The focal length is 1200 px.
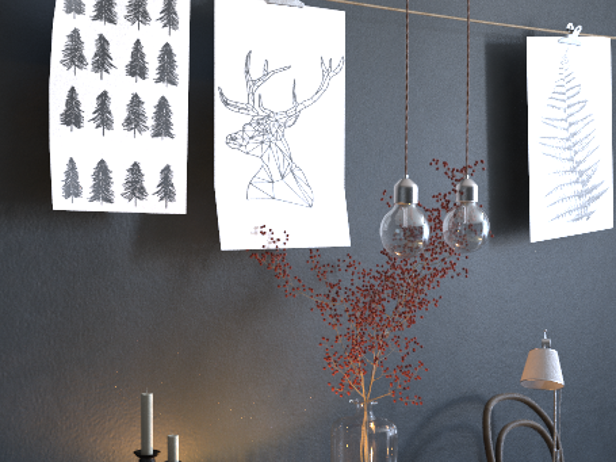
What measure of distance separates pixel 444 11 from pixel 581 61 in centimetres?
60

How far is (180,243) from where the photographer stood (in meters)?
3.08

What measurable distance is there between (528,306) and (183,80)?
1658mm

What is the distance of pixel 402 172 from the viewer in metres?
3.63

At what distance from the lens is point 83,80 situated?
2756mm

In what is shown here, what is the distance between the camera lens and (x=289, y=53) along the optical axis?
10.4 ft

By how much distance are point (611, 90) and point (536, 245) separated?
689 millimetres

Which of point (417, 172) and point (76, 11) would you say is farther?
point (417, 172)

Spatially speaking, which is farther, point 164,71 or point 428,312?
point 428,312

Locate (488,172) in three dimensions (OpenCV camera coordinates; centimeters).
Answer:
(58, -19, 390)

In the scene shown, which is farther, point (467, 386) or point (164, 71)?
point (467, 386)

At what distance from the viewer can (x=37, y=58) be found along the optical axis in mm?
2780

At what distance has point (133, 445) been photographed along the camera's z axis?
3001 mm

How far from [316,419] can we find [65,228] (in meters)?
0.99

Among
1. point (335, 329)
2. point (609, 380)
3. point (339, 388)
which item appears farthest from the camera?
point (609, 380)

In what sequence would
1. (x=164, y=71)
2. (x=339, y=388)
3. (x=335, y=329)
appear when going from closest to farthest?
(x=164, y=71)
(x=339, y=388)
(x=335, y=329)

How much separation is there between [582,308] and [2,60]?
238cm

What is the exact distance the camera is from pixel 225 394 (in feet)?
10.5

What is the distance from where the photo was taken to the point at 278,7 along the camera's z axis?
315 cm

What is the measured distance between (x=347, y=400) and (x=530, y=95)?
1165mm

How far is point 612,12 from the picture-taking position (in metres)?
4.34

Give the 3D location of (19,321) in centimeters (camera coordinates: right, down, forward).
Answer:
(-67, 21, 277)

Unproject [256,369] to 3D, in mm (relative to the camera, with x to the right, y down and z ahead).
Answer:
(-141, 376, 3266)
